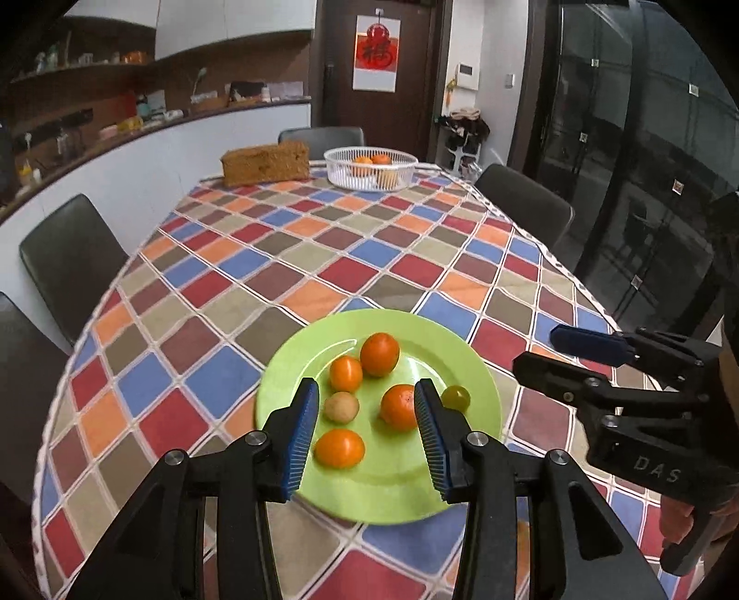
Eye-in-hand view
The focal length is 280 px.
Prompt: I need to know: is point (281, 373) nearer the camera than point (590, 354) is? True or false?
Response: False.

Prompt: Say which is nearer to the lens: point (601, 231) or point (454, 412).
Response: Between point (601, 231) and point (454, 412), the one closer to the camera is point (454, 412).

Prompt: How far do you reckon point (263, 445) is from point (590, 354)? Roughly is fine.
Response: The actual distance between point (263, 445) and point (590, 354) is close to 180 mm.

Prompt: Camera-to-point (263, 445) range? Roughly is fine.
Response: Relative to the camera, point (263, 445) sits at a depth of 75 mm.

